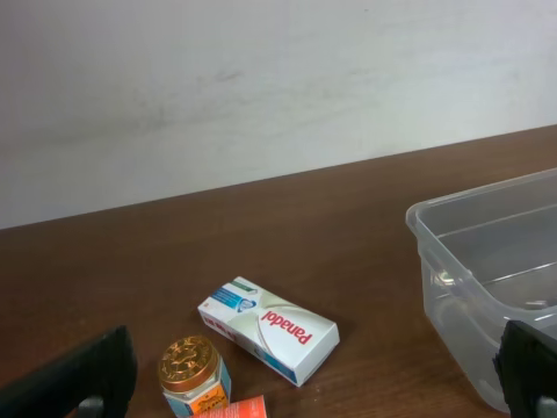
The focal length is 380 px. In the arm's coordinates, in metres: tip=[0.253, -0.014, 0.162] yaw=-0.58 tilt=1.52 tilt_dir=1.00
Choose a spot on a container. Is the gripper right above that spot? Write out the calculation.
Container: pixel (194, 375)
Spot straight below the gripper: below the picture
Offset right in the picture ~ -0.097 m
Offset up in the picture ~ 0.090 m
Picture right, in the arm's axes = (cos(yaw), sin(yaw)) = (cos(-0.58), sin(-0.58)) = (0.836, -0.548)
Picture up, in the arm's axes = (-sin(yaw), cos(yaw)) = (0.548, 0.836)
Move = offset right * picture right + offset up * picture up = -0.097 * (0.836, -0.548) + 0.090 * (0.548, 0.836) = (-0.032, 0.128) m
Target = tip + move = (0.253, -0.014) + (-0.032, 0.128) = (0.221, 0.114) m
Length of the move = sqrt((-0.032)**2 + 0.128**2) = 0.132 m
Lined up (within 0.02 m)? 0.132 >= 0.02, so no
